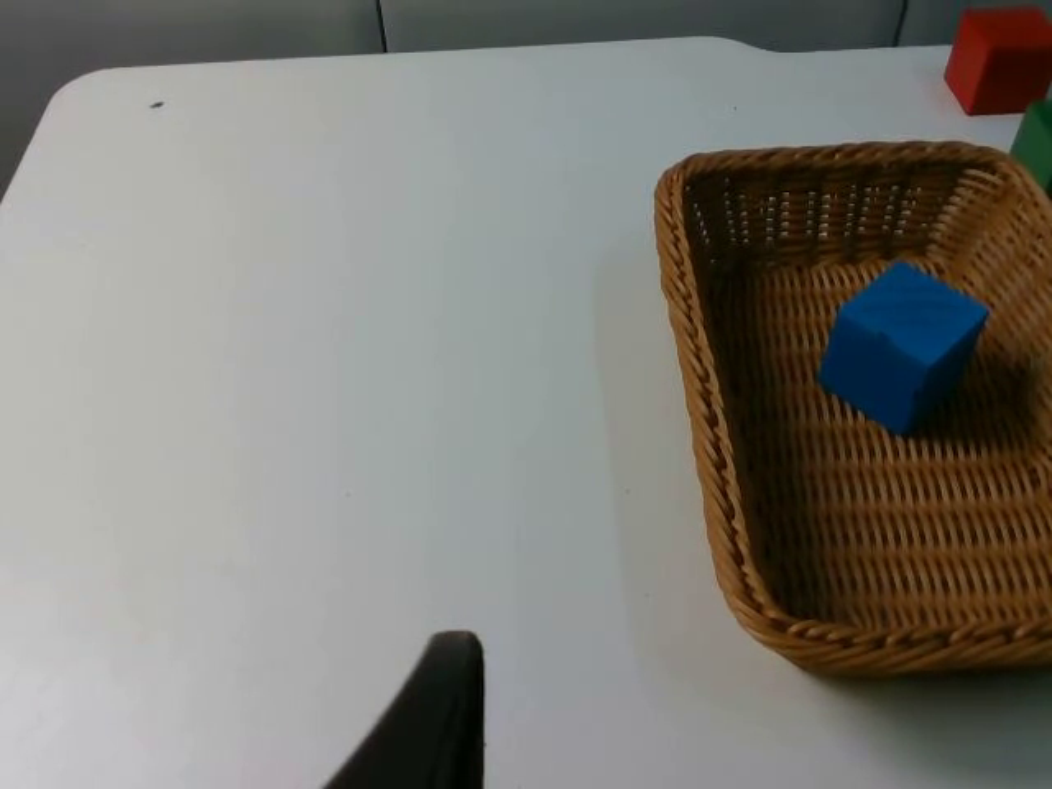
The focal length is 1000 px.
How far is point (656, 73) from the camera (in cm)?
72.8
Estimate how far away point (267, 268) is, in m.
0.60
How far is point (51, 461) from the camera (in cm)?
51.1
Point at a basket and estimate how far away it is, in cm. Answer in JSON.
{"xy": [878, 554], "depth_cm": 44.9}
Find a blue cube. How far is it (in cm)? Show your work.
Location: (904, 337)
Edge pixels: (864, 413), (934, 279)
Size in the image = sqrt((934 - 864)^2 + (413 - 279)^2) = 151 px
Actual size ≈ 7.1 cm
Depth = focal length * actual size / size in the image = 1000 * 7.1 / 151 = 47.0 cm
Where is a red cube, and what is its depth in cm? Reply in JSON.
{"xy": [998, 69], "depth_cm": 65.4}
